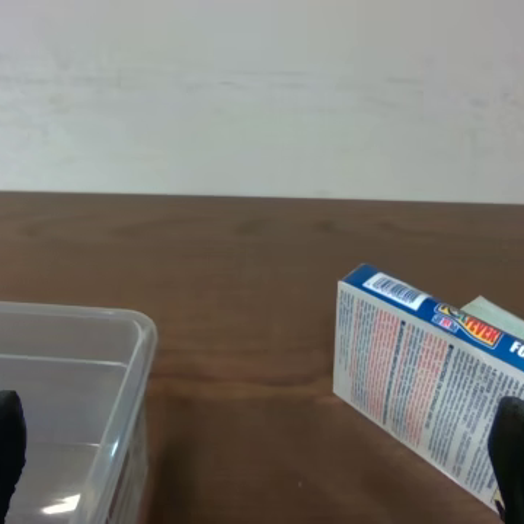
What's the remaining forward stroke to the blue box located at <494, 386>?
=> ~106 mm.
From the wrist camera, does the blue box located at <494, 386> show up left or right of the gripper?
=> Right.
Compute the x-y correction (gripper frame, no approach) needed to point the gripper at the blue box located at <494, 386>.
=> Right 112 mm, then down 76 mm.
